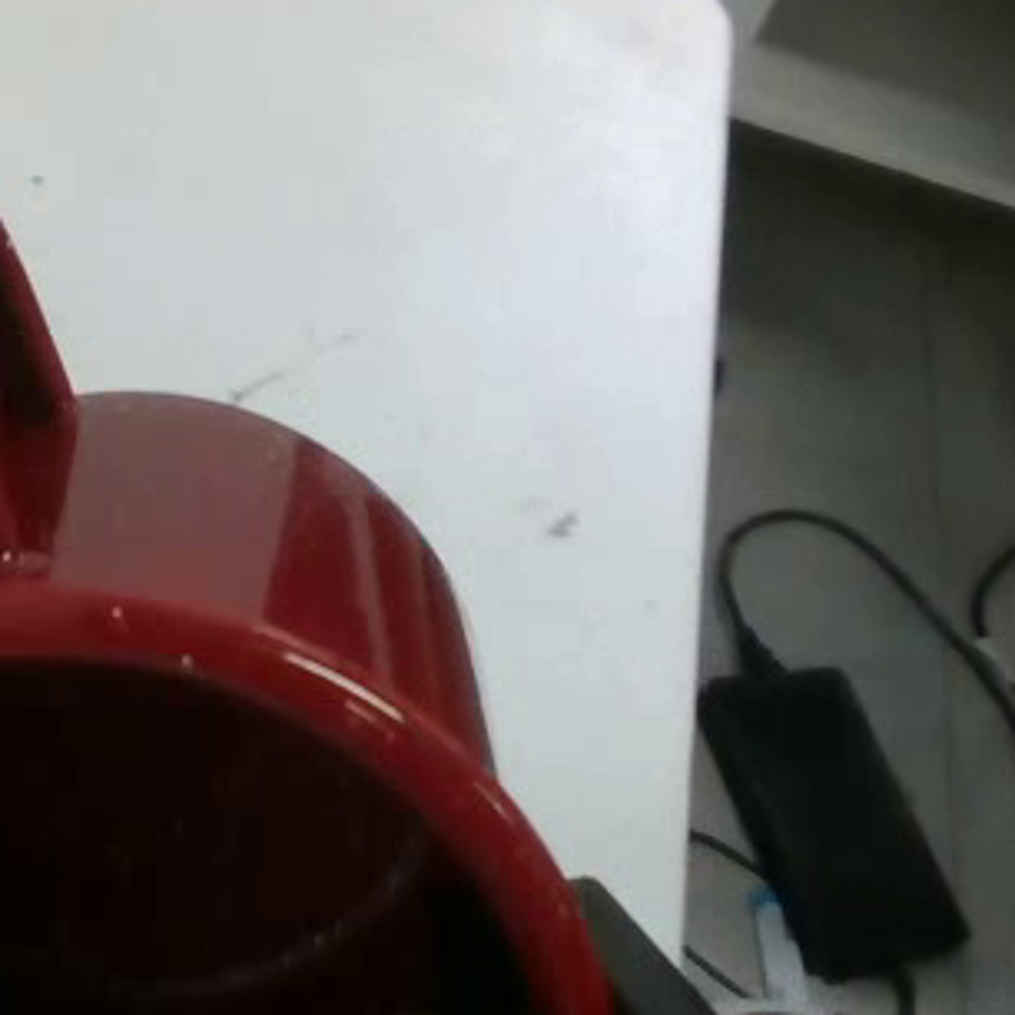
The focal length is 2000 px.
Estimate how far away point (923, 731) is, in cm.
123.3
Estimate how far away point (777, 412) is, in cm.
134.9
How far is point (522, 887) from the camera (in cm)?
15.7
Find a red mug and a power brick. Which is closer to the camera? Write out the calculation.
Red mug: at (111, 923), depth: about 23.5 cm
Power brick: at (820, 807), depth: about 115.6 cm
Compare the depths: 23.5 < 115.6
Closer: red mug
